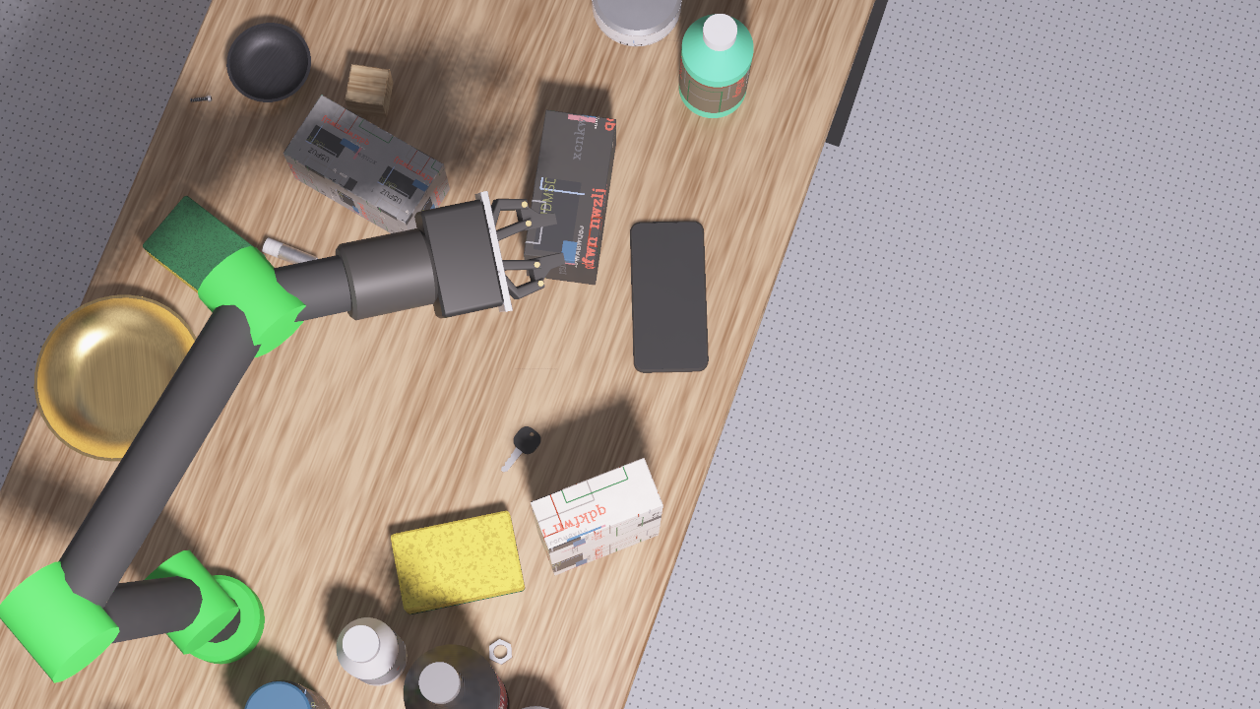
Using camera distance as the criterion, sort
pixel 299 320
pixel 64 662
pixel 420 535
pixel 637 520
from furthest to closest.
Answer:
pixel 420 535 → pixel 637 520 → pixel 299 320 → pixel 64 662

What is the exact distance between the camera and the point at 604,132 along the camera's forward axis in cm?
188.3

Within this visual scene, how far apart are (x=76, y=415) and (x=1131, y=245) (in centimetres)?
140.9

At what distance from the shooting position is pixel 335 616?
185.9 cm

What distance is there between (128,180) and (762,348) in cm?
84.4

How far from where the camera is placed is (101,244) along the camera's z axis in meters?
2.67

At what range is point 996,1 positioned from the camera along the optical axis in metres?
2.76

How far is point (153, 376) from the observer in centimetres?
190.2

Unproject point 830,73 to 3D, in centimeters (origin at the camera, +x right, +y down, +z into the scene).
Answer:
(19.0, -26.6, 197.7)

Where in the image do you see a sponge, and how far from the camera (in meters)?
(192, 242), 1.901 meters

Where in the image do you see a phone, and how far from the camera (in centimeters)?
(668,296), 191.9 centimeters

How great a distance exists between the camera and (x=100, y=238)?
8.773 ft

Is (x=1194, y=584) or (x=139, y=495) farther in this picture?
(x=1194, y=584)

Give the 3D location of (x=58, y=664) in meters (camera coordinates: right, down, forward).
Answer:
(-0.393, 0.213, 1.435)

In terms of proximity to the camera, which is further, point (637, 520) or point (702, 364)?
point (702, 364)

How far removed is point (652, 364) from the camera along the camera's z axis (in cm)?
190.5

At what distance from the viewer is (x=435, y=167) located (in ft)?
6.15

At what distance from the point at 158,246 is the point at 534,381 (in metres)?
0.36

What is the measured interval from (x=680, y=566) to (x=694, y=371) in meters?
0.72
